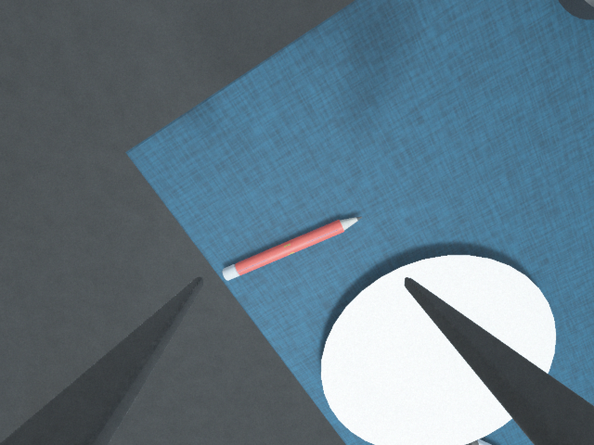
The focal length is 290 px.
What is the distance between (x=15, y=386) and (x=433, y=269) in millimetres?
1588

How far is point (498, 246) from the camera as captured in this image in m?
0.307

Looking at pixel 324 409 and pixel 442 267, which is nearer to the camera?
pixel 442 267

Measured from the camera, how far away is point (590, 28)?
0.253 metres

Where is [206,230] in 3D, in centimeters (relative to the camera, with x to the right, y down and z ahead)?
(-8.9, 0.8, 28.9)

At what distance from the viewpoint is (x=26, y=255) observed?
98.3 centimetres

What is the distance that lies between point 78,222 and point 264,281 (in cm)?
94.8

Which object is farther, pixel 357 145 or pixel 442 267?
pixel 442 267

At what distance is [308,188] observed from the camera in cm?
28.2

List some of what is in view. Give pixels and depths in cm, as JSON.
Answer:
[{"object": "plate", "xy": [416, 365], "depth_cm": 34.1}, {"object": "marker", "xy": [288, 247], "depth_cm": 28.4}]

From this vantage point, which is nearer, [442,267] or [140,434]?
[442,267]

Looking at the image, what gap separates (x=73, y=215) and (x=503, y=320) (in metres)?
1.151

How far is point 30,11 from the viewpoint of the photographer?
794mm

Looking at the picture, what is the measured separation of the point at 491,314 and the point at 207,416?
1271 millimetres

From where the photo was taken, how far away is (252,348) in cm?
112.5

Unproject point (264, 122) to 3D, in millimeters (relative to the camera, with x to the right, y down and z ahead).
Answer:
(-30, -90, 263)

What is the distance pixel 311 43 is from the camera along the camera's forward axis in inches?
9.73

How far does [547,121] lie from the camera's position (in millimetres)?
274
